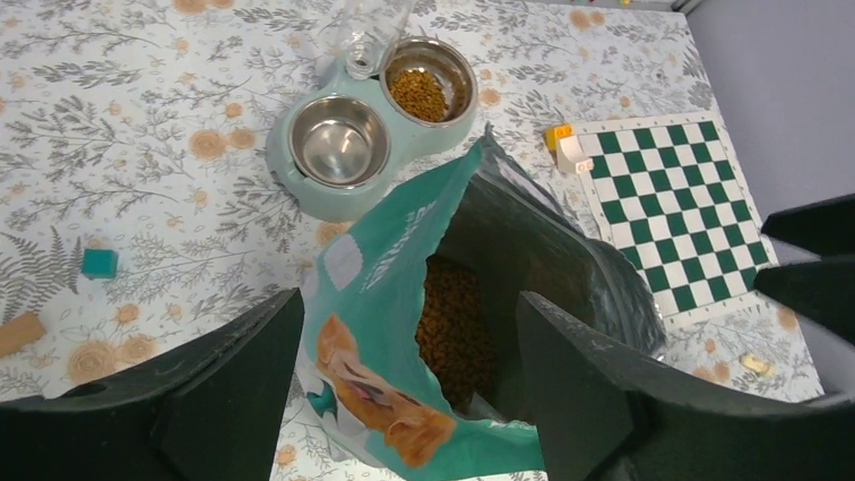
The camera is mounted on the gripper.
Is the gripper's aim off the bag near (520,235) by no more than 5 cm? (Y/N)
N
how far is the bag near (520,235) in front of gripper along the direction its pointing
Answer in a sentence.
Looking down the gripper's axis, the fingertips are behind the bag near (520,235) by 3.8 in.
